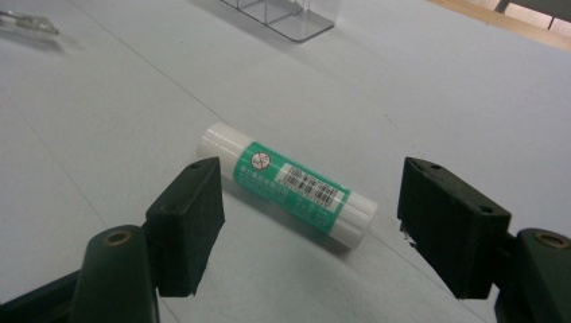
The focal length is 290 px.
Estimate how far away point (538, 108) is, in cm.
22.9
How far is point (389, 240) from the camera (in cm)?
15.3
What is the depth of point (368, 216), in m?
0.134
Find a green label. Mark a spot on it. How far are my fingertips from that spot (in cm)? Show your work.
Where the fingertips would meet: at (308, 178), depth ≈ 11.2 cm
Green label: at (310, 195), depth ≈ 13.9 cm
Ahead = object depth − fingertip depth = 13.9 − 11.2 = 2.7 cm
Right of the fingertips ≈ 0.3 cm
Down from the fingertips ≈ 1.0 cm
Total distance = √(ahead² + right² + down²) = √(2.7² + 0.3² + 1.0²) = 2.9 cm
